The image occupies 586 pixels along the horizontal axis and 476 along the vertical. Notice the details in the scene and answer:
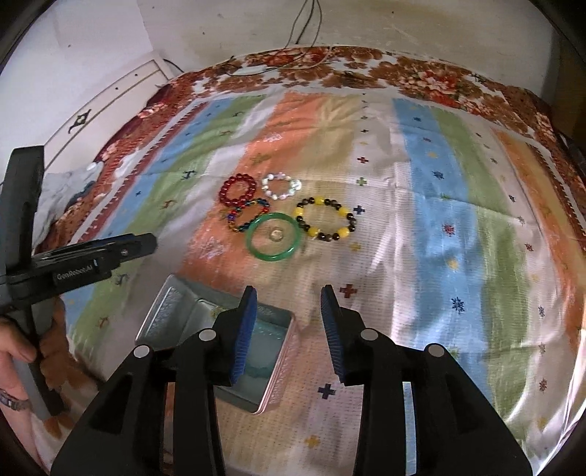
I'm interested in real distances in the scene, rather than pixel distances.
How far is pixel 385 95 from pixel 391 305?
601mm

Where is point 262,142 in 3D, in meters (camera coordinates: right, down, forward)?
(-0.062, -0.206, 0.441)

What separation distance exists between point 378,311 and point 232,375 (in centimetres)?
19.8

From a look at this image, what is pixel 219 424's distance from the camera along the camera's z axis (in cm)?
16.9

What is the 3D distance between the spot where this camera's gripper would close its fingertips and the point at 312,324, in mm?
119

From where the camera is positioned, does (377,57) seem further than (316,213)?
Yes

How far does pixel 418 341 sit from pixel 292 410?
0.150m

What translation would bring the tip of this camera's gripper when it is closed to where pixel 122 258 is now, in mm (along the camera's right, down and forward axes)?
(-132, -22, 9)

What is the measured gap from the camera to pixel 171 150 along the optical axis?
50.1 centimetres

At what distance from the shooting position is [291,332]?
170mm

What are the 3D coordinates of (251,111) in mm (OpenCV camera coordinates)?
(-110, -352, 539)

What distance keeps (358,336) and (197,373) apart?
0.196 ft

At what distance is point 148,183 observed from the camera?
1.428 feet

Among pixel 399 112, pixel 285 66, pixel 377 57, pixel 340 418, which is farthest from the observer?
pixel 285 66

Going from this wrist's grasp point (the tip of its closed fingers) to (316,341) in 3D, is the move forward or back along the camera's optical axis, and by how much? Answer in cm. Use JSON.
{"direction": "forward", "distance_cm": 9.1}

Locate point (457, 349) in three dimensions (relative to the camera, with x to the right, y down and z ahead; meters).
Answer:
(0.188, 0.124, 0.183)

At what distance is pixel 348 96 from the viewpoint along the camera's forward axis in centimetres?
52.7

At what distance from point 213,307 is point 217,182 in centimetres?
23.5

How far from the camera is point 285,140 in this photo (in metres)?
0.434

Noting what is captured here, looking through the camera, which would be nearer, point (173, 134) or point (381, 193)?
point (381, 193)

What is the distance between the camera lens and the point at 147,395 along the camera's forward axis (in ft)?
0.153

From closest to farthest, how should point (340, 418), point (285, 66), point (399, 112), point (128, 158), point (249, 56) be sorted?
point (340, 418) < point (399, 112) < point (128, 158) < point (285, 66) < point (249, 56)

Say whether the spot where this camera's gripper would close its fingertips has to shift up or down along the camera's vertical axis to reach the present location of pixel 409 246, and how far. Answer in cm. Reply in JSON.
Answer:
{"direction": "up", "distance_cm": 2.8}

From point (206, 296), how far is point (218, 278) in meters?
0.047

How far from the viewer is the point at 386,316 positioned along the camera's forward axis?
219mm

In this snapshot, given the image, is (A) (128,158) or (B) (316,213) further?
(A) (128,158)

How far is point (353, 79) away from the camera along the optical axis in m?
0.595
